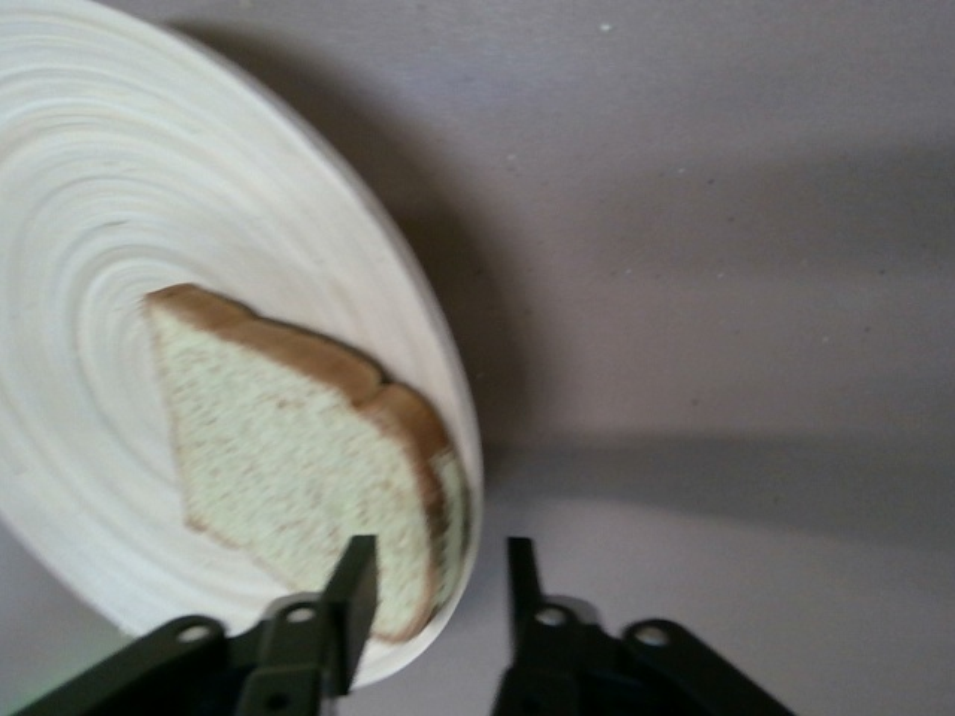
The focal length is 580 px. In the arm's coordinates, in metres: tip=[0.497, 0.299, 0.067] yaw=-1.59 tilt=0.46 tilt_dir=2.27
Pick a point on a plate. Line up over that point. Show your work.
Plate: pixel (157, 170)
Where the gripper would land: (477, 511)
Offset right in the image ≈ -0.130 m
Offset up in the image ≈ 0.101 m
Image right, in the arm's axes = (cos(yaw), sin(yaw)) = (cos(-1.59), sin(-1.59)) = (-0.019, -1.000)
Image up, in the arm's axes = (-sin(yaw), cos(yaw)) = (1.000, -0.019)
Move = offset right × image right + offset up × image up = -0.130 × (-0.019, -1.000) + 0.101 × (1.000, -0.019) = (0.103, 0.128) m
Goal = tip + move = (0.497, 0.299) + (0.103, 0.128) = (0.600, 0.427) m
Distance to move = √(0.103² + 0.128²) = 0.164 m
Lined up before the move (within 0.02 m)? 0.164 ≥ 0.02, so no
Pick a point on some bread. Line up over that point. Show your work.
Bread: pixel (306, 454)
Where the gripper would land: (477, 511)
Offset right in the image ≈ -0.063 m
Offset up in the image ≈ 0.009 m
Image right, in the arm's axes = (cos(yaw), sin(yaw)) = (cos(-1.59), sin(-1.59)) = (-0.019, -1.000)
Image up, in the arm's axes = (-sin(yaw), cos(yaw)) = (1.000, -0.019)
Move = offset right × image right + offset up × image up = -0.063 × (-0.019, -1.000) + 0.009 × (1.000, -0.019) = (0.010, 0.063) m
Goal = tip + move = (0.497, 0.299) + (0.010, 0.063) = (0.507, 0.362) m
Distance to move = √(0.010² + 0.063²) = 0.064 m
Lined up before the move (within 0.02 m)? 0.064 ≥ 0.02, so no
